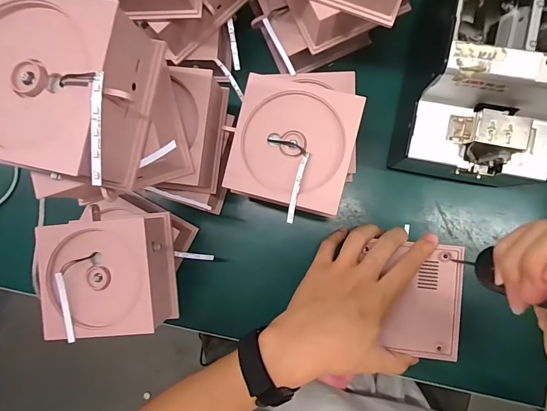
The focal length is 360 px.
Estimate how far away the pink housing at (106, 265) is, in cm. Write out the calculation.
Edge pixels: (37, 273), (175, 273)
Real size ≈ 13.2 cm
Size in the image = 175 − 37 = 138 px
Depth = focal length × real size / size in the image = 360 × 13.2 / 138 = 34.4 cm
